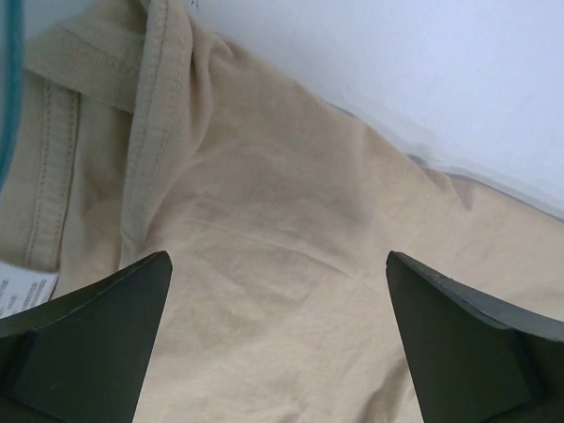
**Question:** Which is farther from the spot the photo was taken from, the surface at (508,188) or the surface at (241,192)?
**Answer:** surface at (508,188)

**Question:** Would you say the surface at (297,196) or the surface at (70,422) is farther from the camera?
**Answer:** surface at (297,196)

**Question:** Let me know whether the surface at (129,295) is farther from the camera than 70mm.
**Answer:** Yes

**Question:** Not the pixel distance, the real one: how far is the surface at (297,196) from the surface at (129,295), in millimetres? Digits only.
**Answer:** 90

